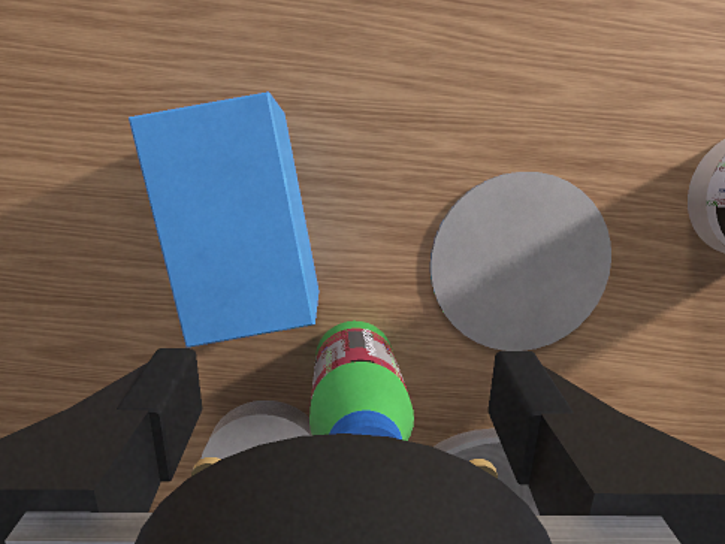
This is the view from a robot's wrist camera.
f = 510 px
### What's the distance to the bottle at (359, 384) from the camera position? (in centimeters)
21.2 centimeters.

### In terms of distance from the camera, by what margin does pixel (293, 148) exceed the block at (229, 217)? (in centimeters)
6.5 centimeters.

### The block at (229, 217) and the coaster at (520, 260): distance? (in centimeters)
16.5 centimeters.

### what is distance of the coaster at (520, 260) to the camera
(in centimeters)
29.1 centimeters.

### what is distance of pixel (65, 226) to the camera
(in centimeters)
27.7 centimeters.

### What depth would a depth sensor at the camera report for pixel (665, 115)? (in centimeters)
28.6 centimeters.

